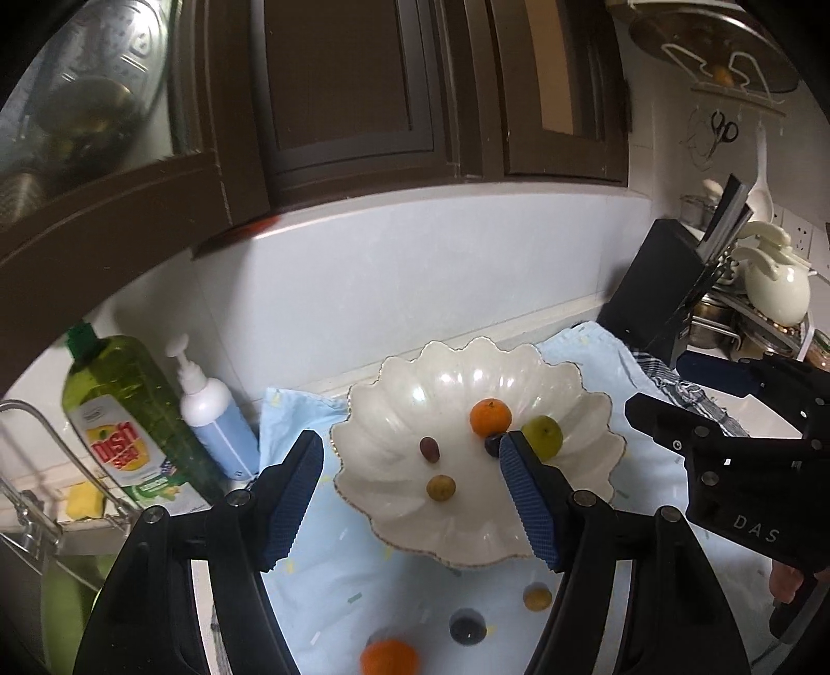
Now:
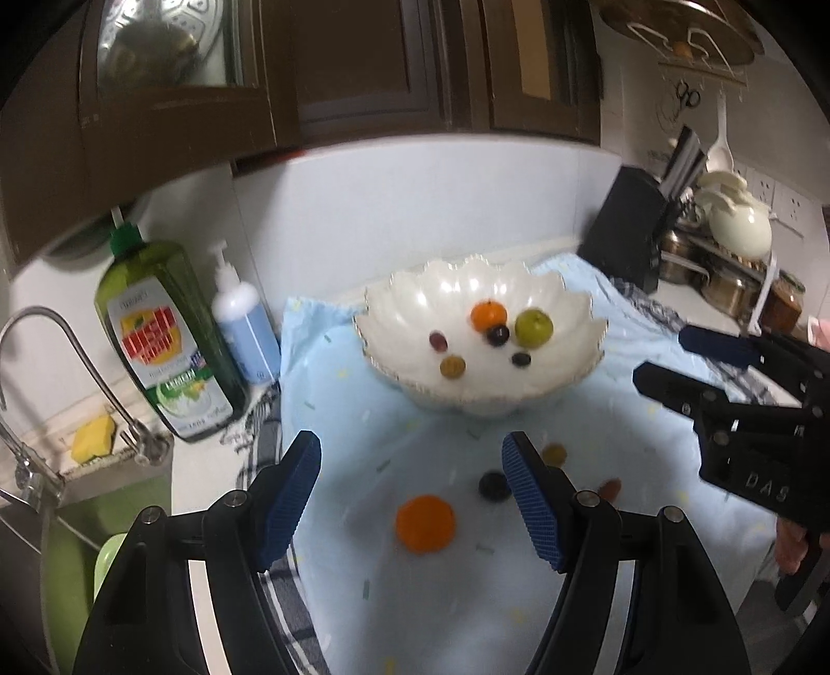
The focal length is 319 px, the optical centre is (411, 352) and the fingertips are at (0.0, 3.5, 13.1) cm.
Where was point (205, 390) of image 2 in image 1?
[180, 493]
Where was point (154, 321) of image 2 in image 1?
[118, 435]
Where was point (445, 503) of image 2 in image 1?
[412, 649]
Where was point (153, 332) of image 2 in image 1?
[119, 443]
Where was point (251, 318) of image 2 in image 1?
[221, 422]
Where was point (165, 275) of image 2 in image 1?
[126, 383]
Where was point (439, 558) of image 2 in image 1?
out of view
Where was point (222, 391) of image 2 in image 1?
[198, 493]
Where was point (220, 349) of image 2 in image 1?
[191, 453]
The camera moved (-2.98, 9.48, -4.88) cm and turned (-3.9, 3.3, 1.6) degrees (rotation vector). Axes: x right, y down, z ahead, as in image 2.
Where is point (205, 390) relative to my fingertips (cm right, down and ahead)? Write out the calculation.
Same point in image 1: (180, 493)
Lens distortion: too large to triangulate
Estimated depth ≈ 28.4 cm
Right of the camera ≈ -21.6 cm
Down from the camera ≈ 3.9 cm
Offset = (right, down, depth) − fingertips = (-21.6, 3.9, 28.4) − (0.0, 3.5, 13.1) = (-21.6, 0.4, 15.3) cm
Would closing now pinch that exact spot? no
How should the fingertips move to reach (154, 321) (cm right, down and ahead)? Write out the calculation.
Same point in image 1: (118, 435)
Lens distortion: too large to triangulate
Estimated depth ≈ 21.9 cm
Right of the camera ≈ -23.3 cm
Down from the camera ≈ -2.8 cm
Offset = (right, down, depth) − fingertips = (-23.3, -2.8, 21.9) − (0.0, 3.5, 13.1) = (-23.3, -6.3, 8.8) cm
Would closing now pinch that exact spot? no
